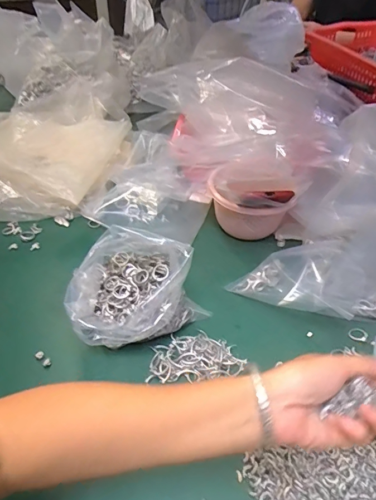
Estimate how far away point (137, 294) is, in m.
0.451
